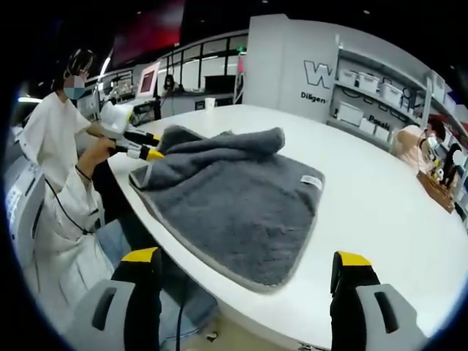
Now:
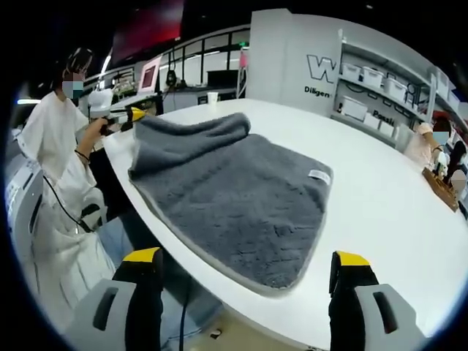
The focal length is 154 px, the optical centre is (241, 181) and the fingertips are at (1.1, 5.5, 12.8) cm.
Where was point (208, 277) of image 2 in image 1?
[204, 275]
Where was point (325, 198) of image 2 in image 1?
[316, 202]
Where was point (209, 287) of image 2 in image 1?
[205, 284]
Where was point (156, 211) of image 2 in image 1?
[156, 214]
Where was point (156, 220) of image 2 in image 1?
[156, 222]
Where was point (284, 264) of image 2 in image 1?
[275, 263]
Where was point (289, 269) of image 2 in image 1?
[280, 268]
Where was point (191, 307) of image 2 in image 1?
[187, 307]
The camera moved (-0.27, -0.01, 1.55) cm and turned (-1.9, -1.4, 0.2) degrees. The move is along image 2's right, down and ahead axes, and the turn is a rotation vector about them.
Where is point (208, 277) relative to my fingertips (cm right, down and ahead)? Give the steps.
Same point in image 1: (204, 275)
Lens distortion: too large to triangulate
Depth by eye ≈ 14.4 cm
Right of the camera ≈ -3.8 cm
Down from the camera ≈ 10.7 cm
From the fingertips = (right, down, depth) − fingertips = (-3.8, 10.7, 14.4) − (1.1, 5.5, 12.8) = (-4.9, 5.2, 1.6) cm
Between the fingers? no
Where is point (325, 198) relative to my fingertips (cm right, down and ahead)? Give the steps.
Same point in image 1: (316, 202)
Lens distortion: too large to triangulate
Depth by eye ≈ 24.5 cm
Right of the camera ≈ 14.8 cm
Down from the camera ≈ 3.1 cm
From the fingertips = (right, down, depth) − fingertips = (14.8, 3.1, 24.5) − (1.1, 5.5, 12.8) = (13.7, -2.4, 11.7) cm
Between the fingers? no
